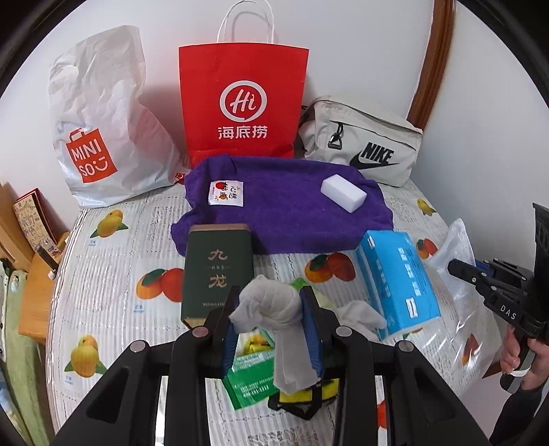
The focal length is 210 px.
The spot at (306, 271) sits 30.2 centimeters from the camera.
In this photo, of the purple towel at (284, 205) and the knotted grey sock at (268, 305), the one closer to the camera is the knotted grey sock.
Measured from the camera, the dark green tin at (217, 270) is 21.6 centimeters away.
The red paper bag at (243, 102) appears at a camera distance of 32.2 centimeters.
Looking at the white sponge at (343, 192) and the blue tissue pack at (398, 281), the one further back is the white sponge.
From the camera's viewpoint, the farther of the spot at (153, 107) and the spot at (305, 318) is the spot at (153, 107).
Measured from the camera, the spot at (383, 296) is 24.7 centimeters away.
